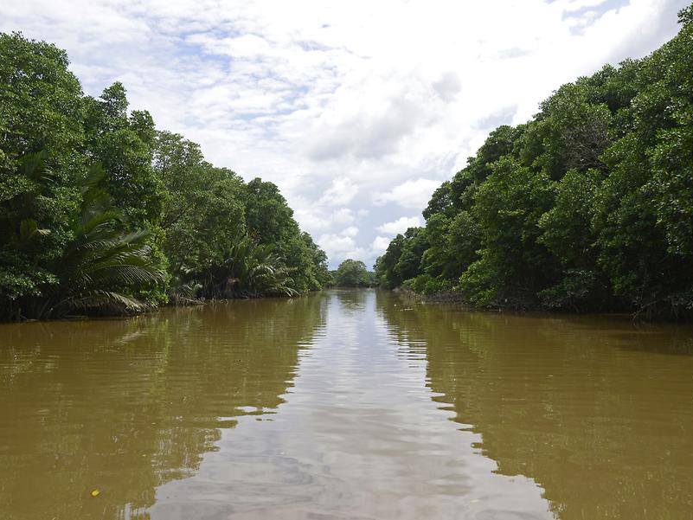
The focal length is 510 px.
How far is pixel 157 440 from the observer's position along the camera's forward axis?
4.20m

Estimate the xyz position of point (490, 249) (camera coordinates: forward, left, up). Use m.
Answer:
(22.64, -6.36, 0.46)

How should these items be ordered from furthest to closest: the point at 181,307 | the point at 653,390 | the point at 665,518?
the point at 181,307, the point at 653,390, the point at 665,518

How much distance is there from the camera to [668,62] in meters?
13.1

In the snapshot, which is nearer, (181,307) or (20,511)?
(20,511)

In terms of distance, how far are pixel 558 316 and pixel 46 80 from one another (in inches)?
756

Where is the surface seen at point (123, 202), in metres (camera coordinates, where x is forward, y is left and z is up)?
(18.29, 7.98, 2.07)

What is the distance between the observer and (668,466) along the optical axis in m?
3.57

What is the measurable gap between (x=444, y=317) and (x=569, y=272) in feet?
15.4

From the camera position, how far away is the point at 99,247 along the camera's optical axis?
15694 mm

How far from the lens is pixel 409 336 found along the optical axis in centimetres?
1235

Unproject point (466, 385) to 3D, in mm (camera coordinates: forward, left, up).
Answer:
(6409, -1508, -1573)

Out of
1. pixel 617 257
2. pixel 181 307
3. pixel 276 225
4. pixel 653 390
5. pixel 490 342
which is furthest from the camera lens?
pixel 276 225

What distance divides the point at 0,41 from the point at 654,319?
21.1m

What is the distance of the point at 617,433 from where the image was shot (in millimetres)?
4357

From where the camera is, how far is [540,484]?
3.34 m

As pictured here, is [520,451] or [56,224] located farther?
[56,224]

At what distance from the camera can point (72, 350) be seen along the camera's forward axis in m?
9.15

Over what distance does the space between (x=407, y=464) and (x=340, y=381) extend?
119 inches

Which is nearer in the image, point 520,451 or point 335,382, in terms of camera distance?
point 520,451

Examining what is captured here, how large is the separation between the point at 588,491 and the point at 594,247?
16276 millimetres

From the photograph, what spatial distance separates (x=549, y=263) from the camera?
21.0 meters

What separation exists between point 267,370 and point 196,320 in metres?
10.7
